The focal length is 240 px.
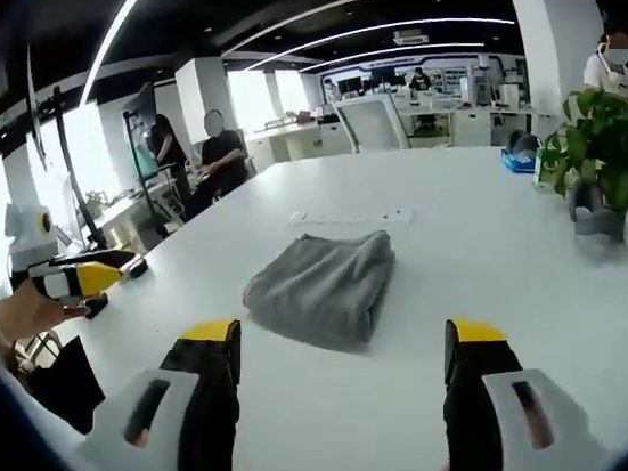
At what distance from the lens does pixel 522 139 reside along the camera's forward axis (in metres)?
0.463

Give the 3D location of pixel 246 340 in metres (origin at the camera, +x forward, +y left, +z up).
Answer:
(0.305, 0.095, -0.147)

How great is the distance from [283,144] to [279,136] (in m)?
0.149

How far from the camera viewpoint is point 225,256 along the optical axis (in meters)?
0.524

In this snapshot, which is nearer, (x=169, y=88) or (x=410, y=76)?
(x=169, y=88)

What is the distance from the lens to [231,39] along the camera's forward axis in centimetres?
330.3

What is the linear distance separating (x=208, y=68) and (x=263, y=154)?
98.52 inches

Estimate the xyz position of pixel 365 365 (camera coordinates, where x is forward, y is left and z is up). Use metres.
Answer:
(0.235, -0.053, -0.145)

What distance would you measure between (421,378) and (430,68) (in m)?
7.130

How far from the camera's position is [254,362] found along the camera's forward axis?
271 millimetres

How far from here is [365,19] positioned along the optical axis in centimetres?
359.6

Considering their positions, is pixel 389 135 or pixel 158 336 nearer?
pixel 158 336

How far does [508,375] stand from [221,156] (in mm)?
2570

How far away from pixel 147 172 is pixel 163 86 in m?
3.690

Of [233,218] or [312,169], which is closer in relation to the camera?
[233,218]

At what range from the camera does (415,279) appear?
323 mm

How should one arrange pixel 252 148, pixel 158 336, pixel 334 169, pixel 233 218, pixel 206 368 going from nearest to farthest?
pixel 206 368 < pixel 158 336 < pixel 233 218 < pixel 334 169 < pixel 252 148

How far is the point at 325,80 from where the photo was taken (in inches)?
237.99

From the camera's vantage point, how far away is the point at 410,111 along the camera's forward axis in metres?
2.480

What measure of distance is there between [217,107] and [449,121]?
413.2 centimetres

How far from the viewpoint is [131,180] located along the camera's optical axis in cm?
288.3

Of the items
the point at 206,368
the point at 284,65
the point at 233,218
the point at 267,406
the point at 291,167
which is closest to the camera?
the point at 206,368

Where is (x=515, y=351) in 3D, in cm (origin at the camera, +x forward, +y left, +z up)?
(17.2, -21.5, -13.6)
